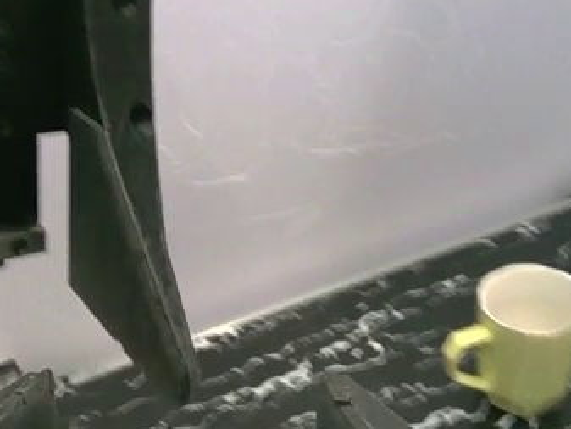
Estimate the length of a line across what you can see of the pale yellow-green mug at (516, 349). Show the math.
Real span ≈ 12.0 cm
Endpoints: (488, 397), (562, 272)
Apparent span = √((562 - 488)² + (397 - 272)²) = 145 px
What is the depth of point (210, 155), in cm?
72.5
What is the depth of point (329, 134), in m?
0.752
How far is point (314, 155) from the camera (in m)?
0.761
